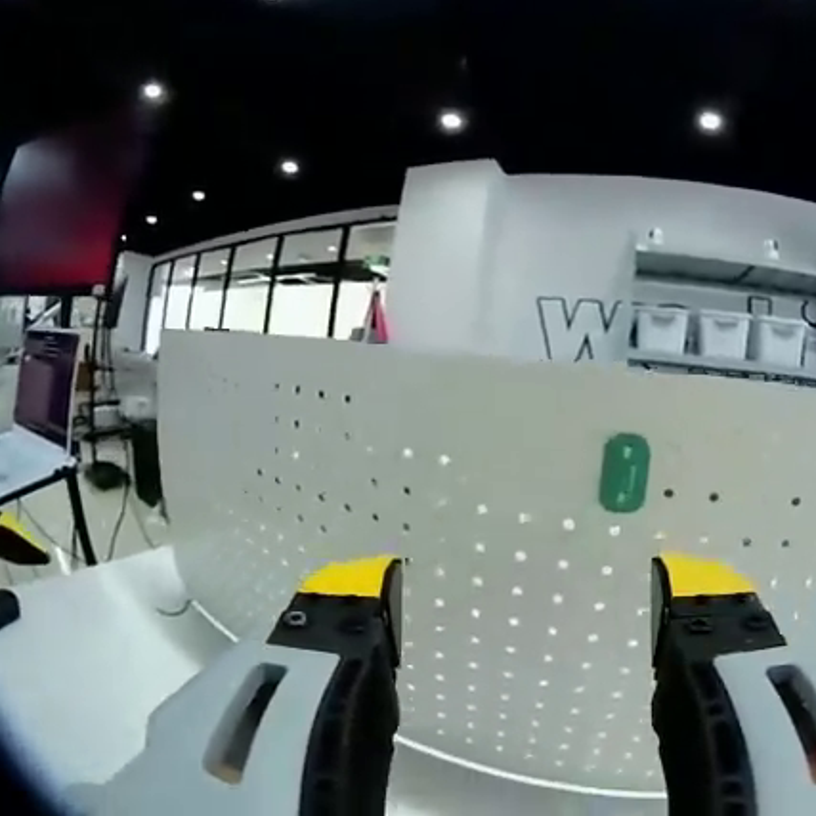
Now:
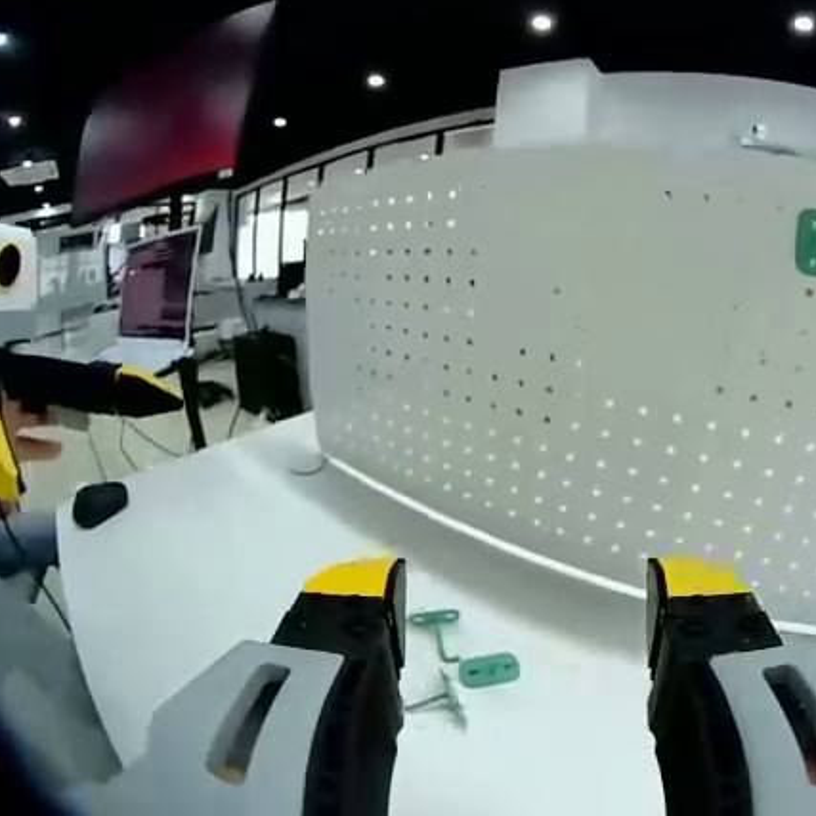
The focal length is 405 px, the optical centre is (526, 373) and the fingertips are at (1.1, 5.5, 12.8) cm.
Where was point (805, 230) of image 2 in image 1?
[614, 460]
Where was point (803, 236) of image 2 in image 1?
[611, 467]
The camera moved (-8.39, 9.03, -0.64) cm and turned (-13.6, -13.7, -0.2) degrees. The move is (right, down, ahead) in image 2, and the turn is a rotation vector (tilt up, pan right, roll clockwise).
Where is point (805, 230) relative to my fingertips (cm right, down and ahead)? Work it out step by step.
In image 1: (614, 460)
Lens distortion: too large to triangulate
Estimated depth ≈ 20.3 cm
Right of the camera ≈ 18.0 cm
Down from the camera ≈ -9.2 cm
Offset = (right, down, depth) − fingertips = (18.0, -9.2, 20.3) − (1.1, 5.5, 12.8) = (16.9, -14.7, 7.5) cm
Between the fingers? no
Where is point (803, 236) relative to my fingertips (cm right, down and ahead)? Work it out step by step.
In image 1: (611, 467)
Lens distortion: too large to triangulate
Estimated depth ≈ 20.5 cm
Right of the camera ≈ 17.9 cm
Down from the camera ≈ -8.9 cm
Offset = (right, down, depth) − fingertips = (17.9, -8.9, 20.5) − (1.1, 5.5, 12.8) = (16.8, -14.4, 7.7) cm
Between the fingers? no
